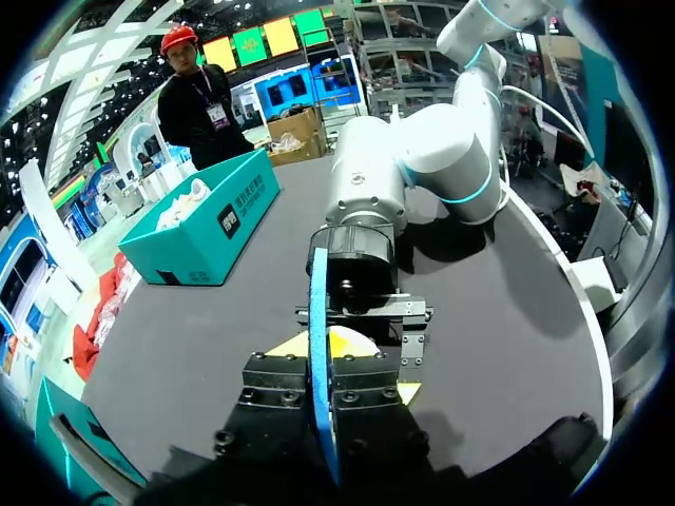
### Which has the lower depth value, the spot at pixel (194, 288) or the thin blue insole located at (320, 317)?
The thin blue insole located at (320, 317).

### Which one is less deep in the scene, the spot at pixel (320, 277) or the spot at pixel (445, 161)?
The spot at pixel (320, 277).

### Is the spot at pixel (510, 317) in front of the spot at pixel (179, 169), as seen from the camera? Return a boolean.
True

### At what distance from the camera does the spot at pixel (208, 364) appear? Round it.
About 26 cm.

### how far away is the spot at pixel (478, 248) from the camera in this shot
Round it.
About 31 cm.

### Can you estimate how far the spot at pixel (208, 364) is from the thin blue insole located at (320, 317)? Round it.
About 26 cm.

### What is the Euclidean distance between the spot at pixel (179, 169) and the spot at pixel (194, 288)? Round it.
About 553 cm.

